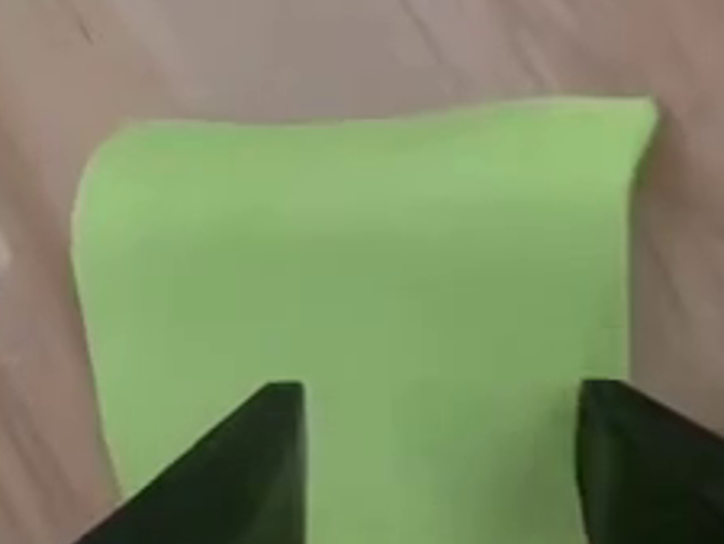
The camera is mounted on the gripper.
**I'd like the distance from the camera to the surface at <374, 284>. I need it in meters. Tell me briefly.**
The camera is 0.132 m from the surface at <374, 284>.

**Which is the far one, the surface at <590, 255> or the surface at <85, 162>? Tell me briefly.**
The surface at <85, 162>, I'd say.

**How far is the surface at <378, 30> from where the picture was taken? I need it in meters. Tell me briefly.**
It's 0.136 m away.

